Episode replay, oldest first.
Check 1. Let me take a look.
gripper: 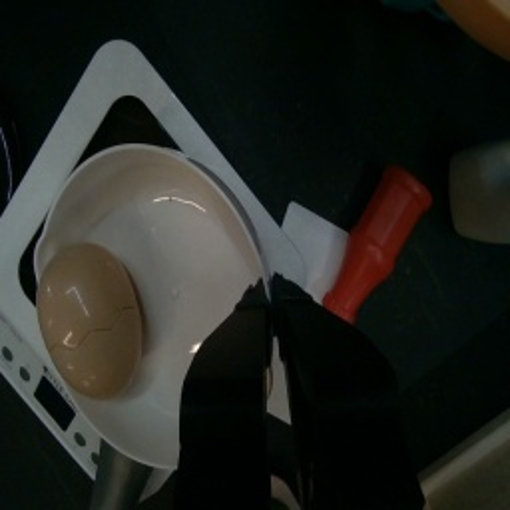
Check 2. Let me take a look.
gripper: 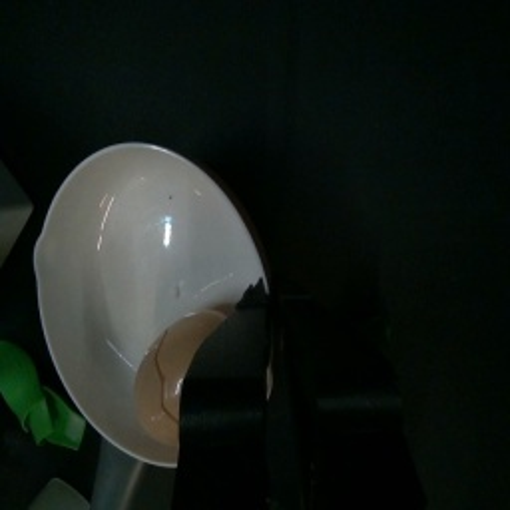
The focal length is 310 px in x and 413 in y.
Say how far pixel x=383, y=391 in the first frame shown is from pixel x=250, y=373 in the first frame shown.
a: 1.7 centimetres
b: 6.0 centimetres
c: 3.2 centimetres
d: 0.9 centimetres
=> c
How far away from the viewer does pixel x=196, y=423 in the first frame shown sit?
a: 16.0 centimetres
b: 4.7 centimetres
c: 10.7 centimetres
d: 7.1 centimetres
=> d
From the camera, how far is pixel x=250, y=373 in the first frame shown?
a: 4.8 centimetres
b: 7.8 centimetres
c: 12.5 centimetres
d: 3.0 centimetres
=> b
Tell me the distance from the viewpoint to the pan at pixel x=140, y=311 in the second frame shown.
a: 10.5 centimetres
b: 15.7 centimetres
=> b
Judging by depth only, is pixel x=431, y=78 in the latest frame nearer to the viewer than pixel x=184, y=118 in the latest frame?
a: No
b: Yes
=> b
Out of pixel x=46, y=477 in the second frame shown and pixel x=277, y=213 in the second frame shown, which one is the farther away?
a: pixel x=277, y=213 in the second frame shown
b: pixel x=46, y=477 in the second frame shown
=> b
